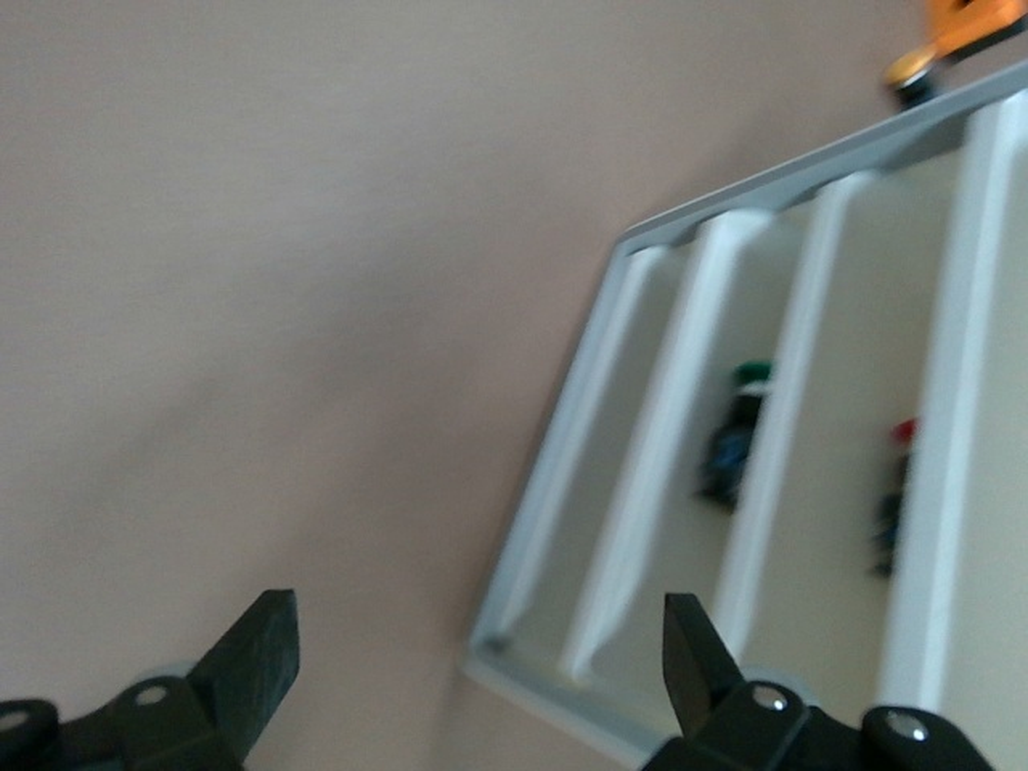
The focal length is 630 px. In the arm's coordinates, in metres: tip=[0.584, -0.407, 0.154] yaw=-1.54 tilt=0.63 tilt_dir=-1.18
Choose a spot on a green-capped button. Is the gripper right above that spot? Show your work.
Green-capped button: at (738, 436)
Going straight down, the gripper lands at: (313, 560)
Gap right in the picture ~ 0.186 m
Gap up in the picture ~ 0.056 m
Picture right, in the arm's axes = (cos(yaw), sin(yaw)) = (cos(-1.54), sin(-1.54)) = (0.031, -1.000)
Picture up, in the arm's axes = (-sin(yaw), cos(yaw)) = (1.000, 0.031)
Move = gap right * picture right + gap up * picture up = 0.186 * (0.031, -1.000) + 0.056 * (1.000, 0.031) = (0.062, -0.184) m
Target = tip + move = (0.584, -0.407) + (0.062, -0.184) = (0.646, -0.591) m
Distance to move = sqrt(0.062**2 + (-0.184)**2) = 0.194 m
Lined up (within 0.02 m)? 0.194 >= 0.02, so no
